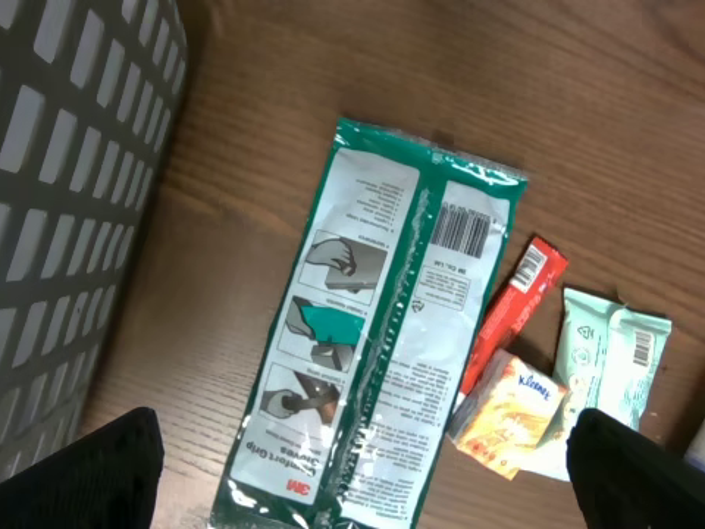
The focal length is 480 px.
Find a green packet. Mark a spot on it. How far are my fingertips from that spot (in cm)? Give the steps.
Where the fingertips would meet: pixel (359, 433), depth ≈ 9.5 cm
Green packet: pixel (410, 222), depth ≈ 32.6 cm
Ahead = object depth - fingertip depth = 32.6 - 9.5 = 23.1 cm
Right of the fingertips ≈ 3.3 cm
Down from the fingertips ≈ -6.2 cm
Total distance = √(ahead² + right² + down²) = √(23.1² + 3.3² + (-6.2)²) = 24.1 cm
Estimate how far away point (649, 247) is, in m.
0.360
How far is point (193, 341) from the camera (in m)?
0.332
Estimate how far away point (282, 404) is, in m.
0.319
